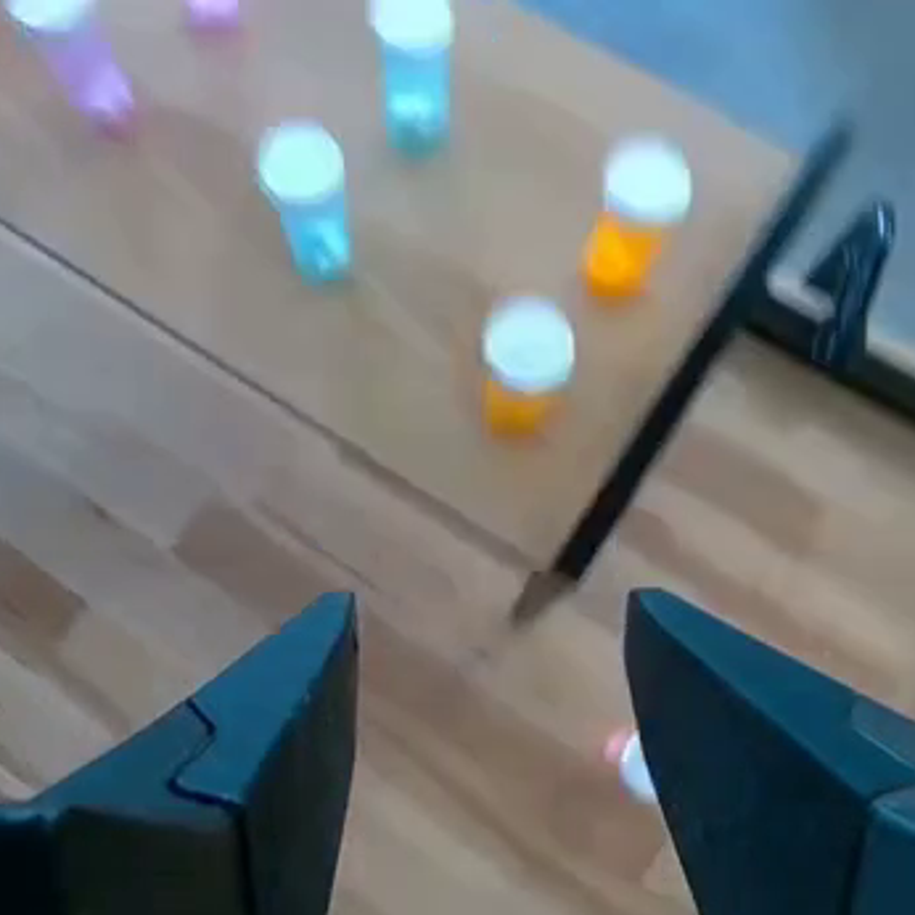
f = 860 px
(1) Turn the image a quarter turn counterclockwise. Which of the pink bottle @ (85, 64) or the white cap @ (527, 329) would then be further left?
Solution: The pink bottle.
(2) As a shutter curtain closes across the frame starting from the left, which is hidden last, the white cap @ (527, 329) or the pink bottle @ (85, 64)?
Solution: The white cap.
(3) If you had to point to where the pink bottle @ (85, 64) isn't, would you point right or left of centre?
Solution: Right.
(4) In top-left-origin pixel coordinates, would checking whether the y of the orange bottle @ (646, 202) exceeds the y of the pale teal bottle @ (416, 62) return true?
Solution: Yes.
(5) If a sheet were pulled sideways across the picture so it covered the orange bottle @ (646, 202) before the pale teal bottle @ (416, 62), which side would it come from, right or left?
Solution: Right.
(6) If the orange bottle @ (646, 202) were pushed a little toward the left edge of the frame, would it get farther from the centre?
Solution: No.
